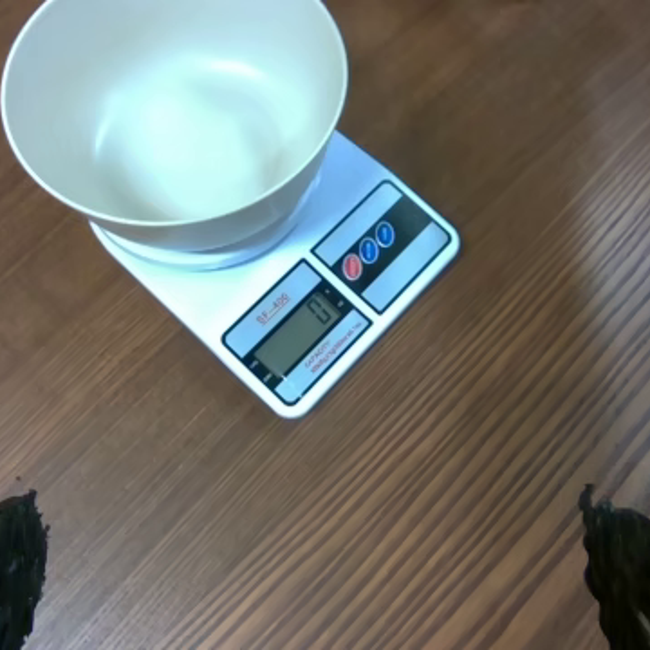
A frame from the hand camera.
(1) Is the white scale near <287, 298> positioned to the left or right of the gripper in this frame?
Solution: Left.
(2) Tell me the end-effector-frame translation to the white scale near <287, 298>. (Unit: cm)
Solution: 2.2 centimetres left, 6.0 centimetres down, 23.3 centimetres forward.
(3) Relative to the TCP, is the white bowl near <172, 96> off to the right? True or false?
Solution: False.
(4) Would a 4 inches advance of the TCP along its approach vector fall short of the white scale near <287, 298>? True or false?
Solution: True.
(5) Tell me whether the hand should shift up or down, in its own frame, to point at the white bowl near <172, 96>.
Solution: Up.
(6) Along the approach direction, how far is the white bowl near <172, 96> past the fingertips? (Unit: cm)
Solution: Roughly 30.0 centimetres.
